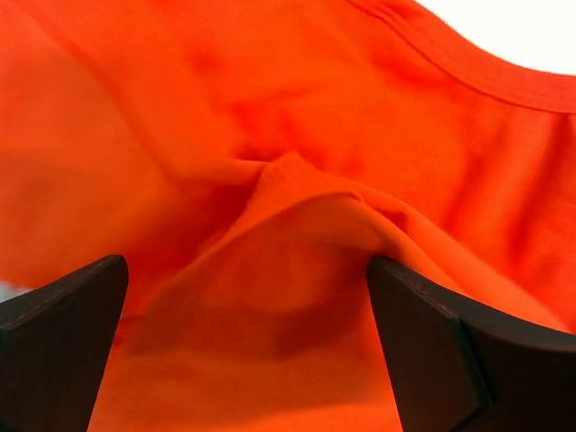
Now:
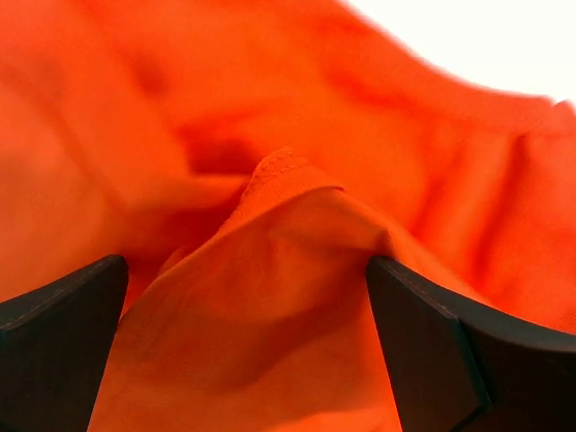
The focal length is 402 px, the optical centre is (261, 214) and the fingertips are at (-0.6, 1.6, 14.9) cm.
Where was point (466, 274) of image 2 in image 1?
[502, 254]
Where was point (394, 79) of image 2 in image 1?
[440, 60]
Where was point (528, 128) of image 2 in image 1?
[574, 108]
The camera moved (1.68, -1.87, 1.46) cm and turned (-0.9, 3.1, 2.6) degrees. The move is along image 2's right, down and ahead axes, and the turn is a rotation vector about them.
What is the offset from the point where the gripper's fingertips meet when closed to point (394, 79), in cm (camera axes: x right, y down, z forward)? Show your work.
In image 1: (440, 60)
Lens distortion: small
Without the rotation = (440, 60) rotated by (0.9, -3.1, -2.6) degrees = (408, 49)
Shift in y = 49 - 79 = -30 px
Pixels from centre = 49 - 214 = -165 px
Depth = (focal length · move down - pixels from centre · move ahead) / shift = (402 · (-1.87) - (-165) · 1.46) / (-30) = (-751.74 - (-240.9)) / (-30) = -510.84 / (-30) = 17.0 cm
Right of the camera = (x - centre x) · depth / focal length = (394 - 261) · 17.0 / 402 = 5.6 cm
Down from the camera = (y - centre y) · depth / focal length = (79 - 214) · 17.0 / 402 = -5.7 cm
Offset = (right, down, depth) - fingertips = (5.6, -5.7, 17.0) - (-0.6, 1.6, 14.9) = (6.2, -7.3, 2.1) cm
Between the fingers? no
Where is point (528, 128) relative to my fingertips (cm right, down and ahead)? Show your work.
In image 1: (574, 108)
Lens distortion: small
Without the rotation = (574, 108) rotated by (0.9, -3.1, -2.6) degrees = (537, 92)
Shift in y = 92 - 128 = -36 px
Pixels from centre = 92 - 214 = -122 px
Depth = (focal length · move down - pixels from centre · move ahead) / shift = (402 · (-1.87) - (-122) · 1.46) / (-36) = (-751.74 - (-178.12)) / (-36) = -573.62 / (-36) = 15.9 cm
Right of the camera = (x - centre x) · depth / focal length = (528 - 261) · 15.9 / 402 = 10.6 cm
Down from the camera = (y - centre y) · depth / focal length = (128 - 214) · 15.9 / 402 = -3.4 cm
Offset = (right, down, depth) - fingertips = (10.6, -3.4, 15.9) - (-0.6, 1.6, 14.9) = (11.2, -5.0, 1.0) cm
Between the fingers? no
